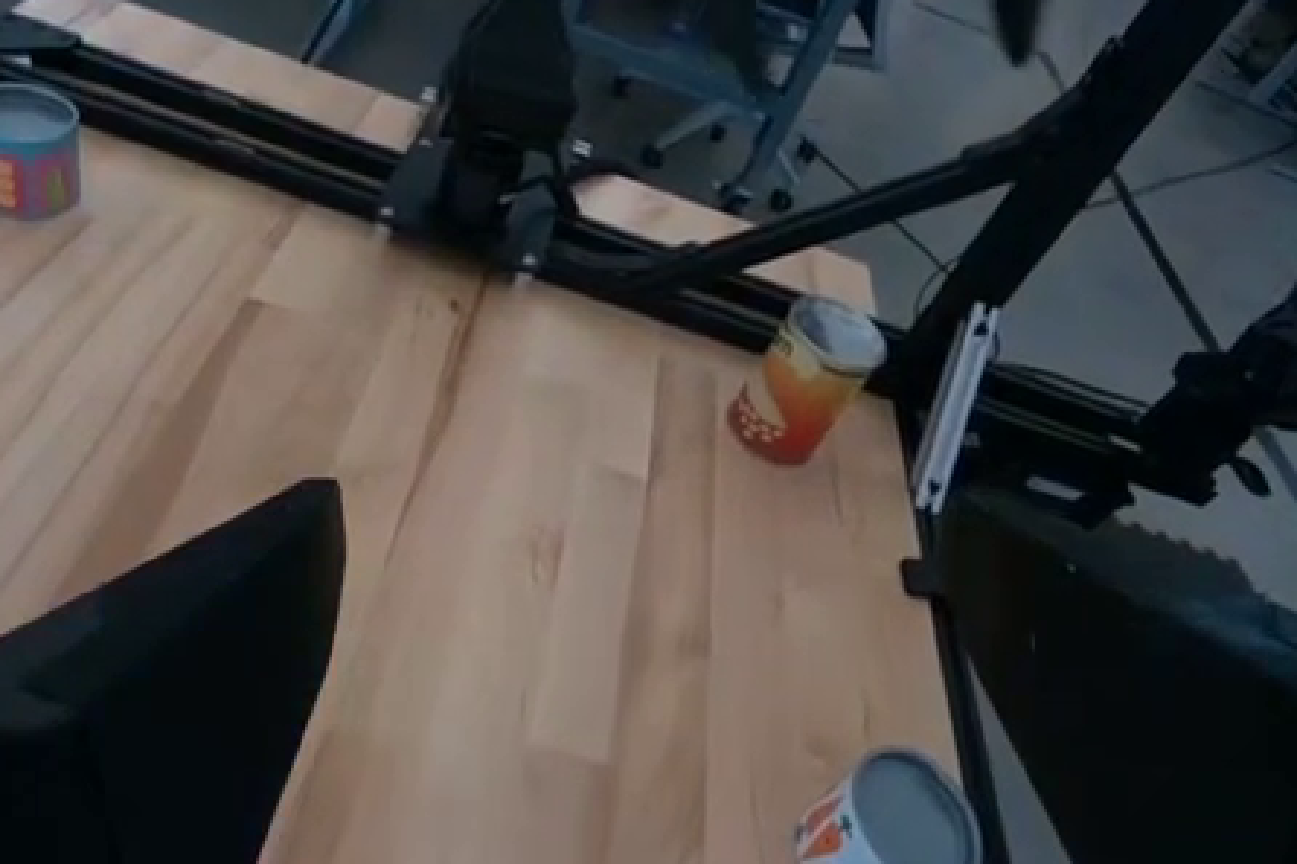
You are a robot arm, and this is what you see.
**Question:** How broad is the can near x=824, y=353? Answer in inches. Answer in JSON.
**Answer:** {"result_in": 2.3}

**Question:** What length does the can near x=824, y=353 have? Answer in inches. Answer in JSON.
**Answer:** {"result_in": 4.5}

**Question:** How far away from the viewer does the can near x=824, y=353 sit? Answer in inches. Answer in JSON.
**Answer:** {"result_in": 23.3}

